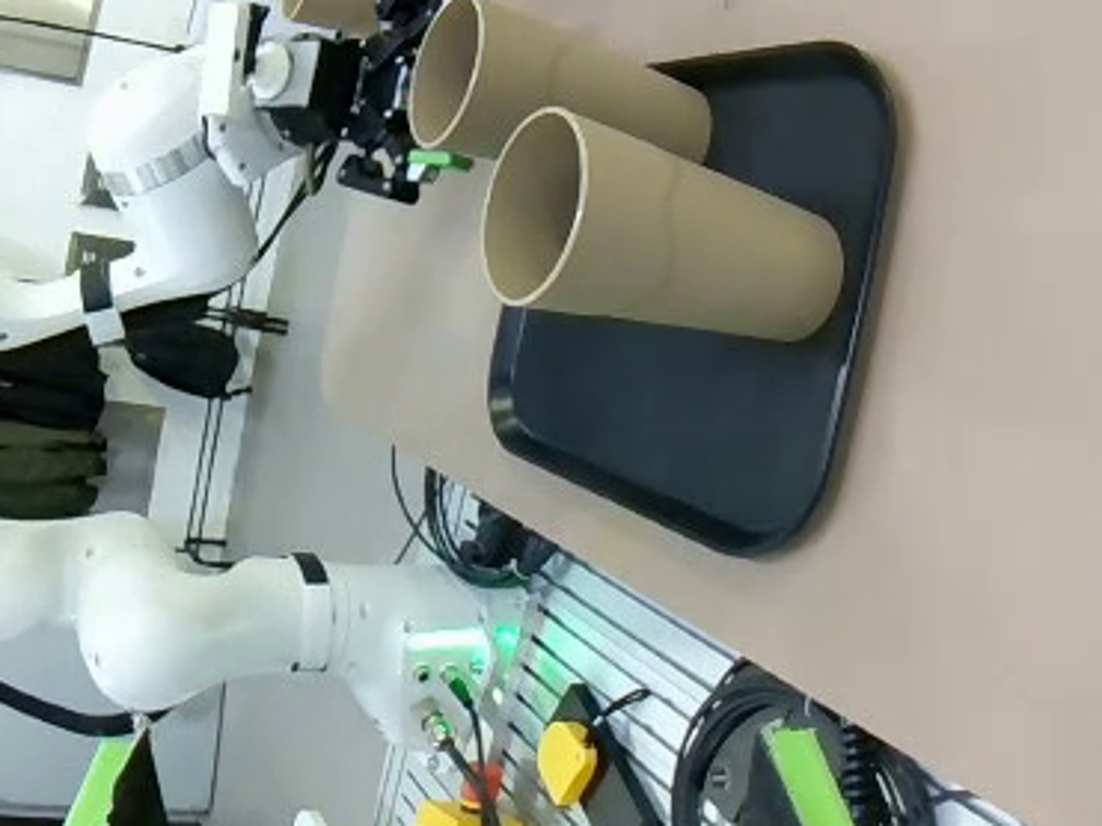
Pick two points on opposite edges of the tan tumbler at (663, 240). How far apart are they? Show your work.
Actual size ≈ 7.4 cm
Opposite edges: (651, 323), (676, 155)
Apparent size = √((676 − 651)² + (323 − 155)²) = 170 px
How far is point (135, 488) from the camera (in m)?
4.271
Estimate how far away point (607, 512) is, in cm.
64.8
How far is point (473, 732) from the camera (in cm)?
97.3
